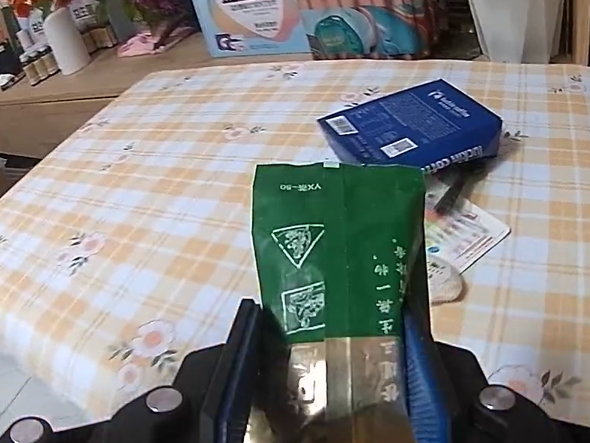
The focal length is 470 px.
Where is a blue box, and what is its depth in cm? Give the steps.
Pixel: (430, 125)
Edges: (335, 151), (490, 111)
Apparent span = √((490 − 335)² + (151 − 111)²) = 160 px
True span ≈ 15.7 cm
Distance = focal length × true span / apparent span = 470 × 15.7 / 160 = 46.1 cm
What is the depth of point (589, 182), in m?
0.387
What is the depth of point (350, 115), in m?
0.475
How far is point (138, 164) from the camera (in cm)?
57.2
